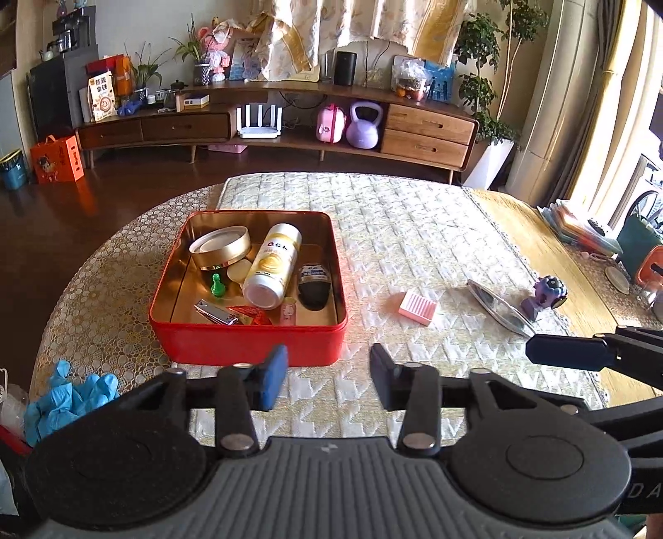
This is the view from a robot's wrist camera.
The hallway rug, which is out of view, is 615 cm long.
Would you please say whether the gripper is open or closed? It is open.
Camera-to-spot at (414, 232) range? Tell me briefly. Somewhere near 48.0 cm.
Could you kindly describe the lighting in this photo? The scene is well lit, with bright light on the tabletop and darker areas on the floor.
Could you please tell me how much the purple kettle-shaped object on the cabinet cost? I'm sorry, but the photo can't show what it cost.
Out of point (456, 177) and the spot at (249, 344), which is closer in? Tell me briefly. the spot at (249, 344)
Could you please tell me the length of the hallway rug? The hallway rug is 615 cm long.
